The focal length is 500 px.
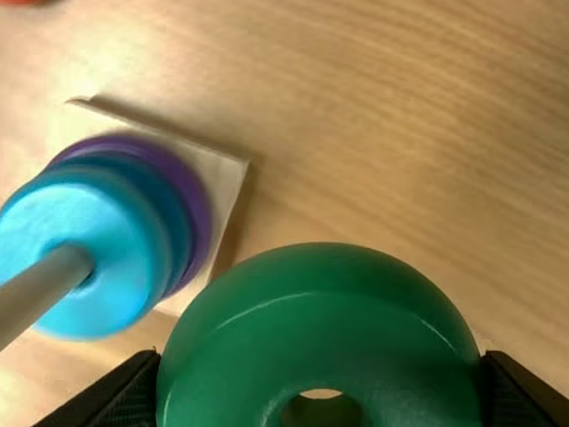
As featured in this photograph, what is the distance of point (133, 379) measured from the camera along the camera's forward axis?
0.275ft

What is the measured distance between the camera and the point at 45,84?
238 mm

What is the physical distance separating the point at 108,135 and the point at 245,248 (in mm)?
86

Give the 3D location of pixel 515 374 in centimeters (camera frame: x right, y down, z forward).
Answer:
(3.8, 2.7, 7.9)

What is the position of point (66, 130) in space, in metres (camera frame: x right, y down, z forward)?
(-0.096, -0.037, 0.224)

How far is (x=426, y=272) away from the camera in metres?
0.252

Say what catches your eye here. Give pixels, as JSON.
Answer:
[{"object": "purple ring", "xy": [192, 198]}, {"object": "dark green ring", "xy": [318, 331]}]

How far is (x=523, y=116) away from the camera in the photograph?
22.5 centimetres

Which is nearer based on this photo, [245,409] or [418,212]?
[245,409]

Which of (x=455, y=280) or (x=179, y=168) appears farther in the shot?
(x=455, y=280)

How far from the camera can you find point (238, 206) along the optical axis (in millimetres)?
249

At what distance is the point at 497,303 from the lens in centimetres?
25.3

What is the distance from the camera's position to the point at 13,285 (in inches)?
5.72

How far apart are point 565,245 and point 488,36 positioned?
11.3 cm

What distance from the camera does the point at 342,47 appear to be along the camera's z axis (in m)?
0.223

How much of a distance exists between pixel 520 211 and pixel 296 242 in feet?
0.371

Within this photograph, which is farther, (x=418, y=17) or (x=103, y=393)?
(x=418, y=17)

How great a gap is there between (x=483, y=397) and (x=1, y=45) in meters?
0.249
